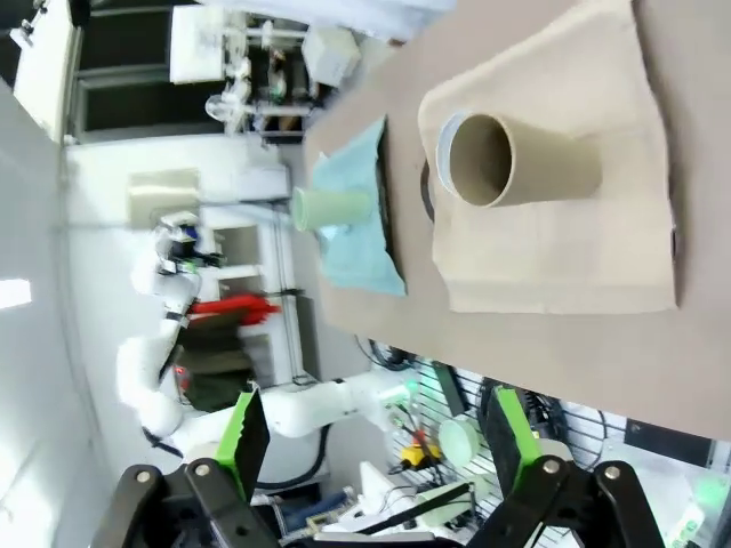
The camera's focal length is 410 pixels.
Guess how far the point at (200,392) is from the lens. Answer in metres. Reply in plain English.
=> 3.81 m from the camera.
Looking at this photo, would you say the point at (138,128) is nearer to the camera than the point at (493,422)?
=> no
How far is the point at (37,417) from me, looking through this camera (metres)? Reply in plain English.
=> Maybe 2.29 m.
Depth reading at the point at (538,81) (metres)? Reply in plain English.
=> Depth: 0.44 m.
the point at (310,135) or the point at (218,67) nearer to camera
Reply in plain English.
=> The point at (310,135) is the nearer one.
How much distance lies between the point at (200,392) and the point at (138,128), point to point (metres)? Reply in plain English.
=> Straight line: 2.72 m.
